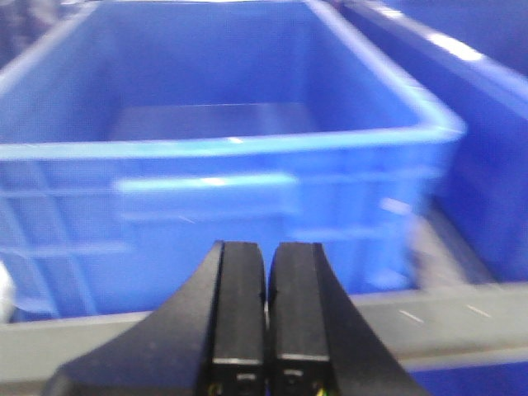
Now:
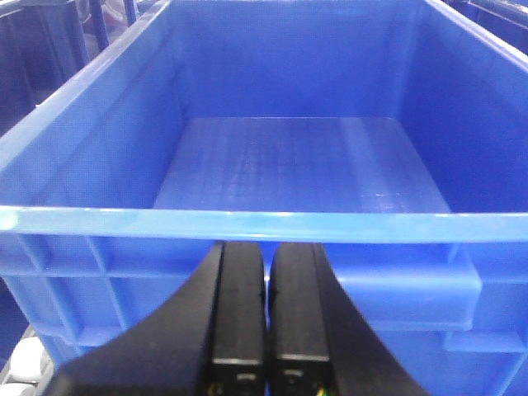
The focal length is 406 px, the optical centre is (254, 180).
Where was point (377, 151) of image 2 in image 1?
[283, 129]
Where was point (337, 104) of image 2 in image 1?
[251, 92]
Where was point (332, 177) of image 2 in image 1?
hidden
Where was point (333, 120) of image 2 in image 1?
[249, 106]
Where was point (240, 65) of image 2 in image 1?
[163, 59]
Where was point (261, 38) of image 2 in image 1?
[180, 35]
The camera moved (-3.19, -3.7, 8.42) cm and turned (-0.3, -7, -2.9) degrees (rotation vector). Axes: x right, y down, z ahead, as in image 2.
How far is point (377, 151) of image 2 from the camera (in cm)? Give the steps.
Match in image 1: (283, 129)
Lens distortion: small
Corrected for the turn = (283, 129) rotated by (0.3, 7, 2.9) degrees = (336, 129)
Parallax in x = 336 − 377 = -41 px
Pixels from centre = 336 − 254 = 82 px
Depth = (focal length × move right − pixels from centre × move ahead) / parallax = (406 × (-3.19) − 82 × 8.42) / (-41) = (-1295.14 − 690.44) / (-41) = -1985.58 / (-41) = 48.4 cm
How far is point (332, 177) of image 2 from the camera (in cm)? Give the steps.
Match in image 1: hidden, so can't triangulate
Estimated depth ≈ 45.4 cm
